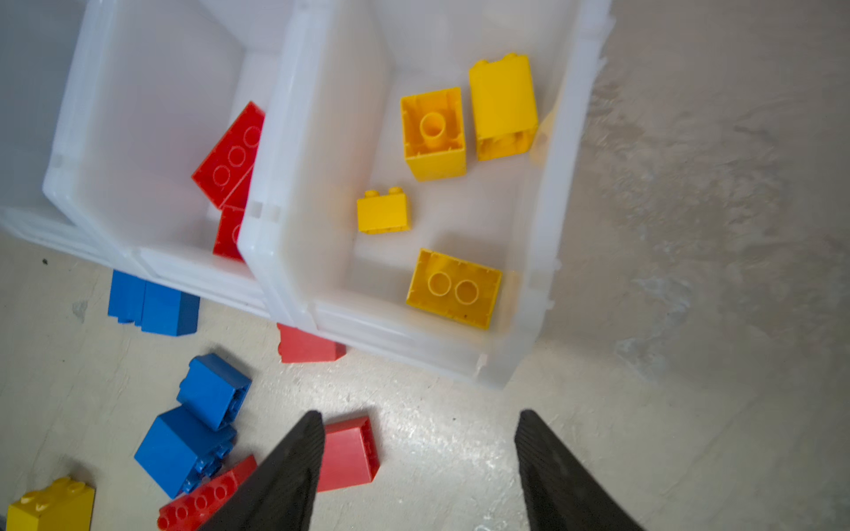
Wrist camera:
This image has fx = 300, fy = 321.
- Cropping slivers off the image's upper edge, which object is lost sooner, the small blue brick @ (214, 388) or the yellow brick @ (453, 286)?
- the yellow brick
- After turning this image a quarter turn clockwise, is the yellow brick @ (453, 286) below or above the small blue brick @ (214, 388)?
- below
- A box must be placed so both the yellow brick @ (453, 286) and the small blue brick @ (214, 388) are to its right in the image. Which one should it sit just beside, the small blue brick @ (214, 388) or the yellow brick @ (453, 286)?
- the small blue brick
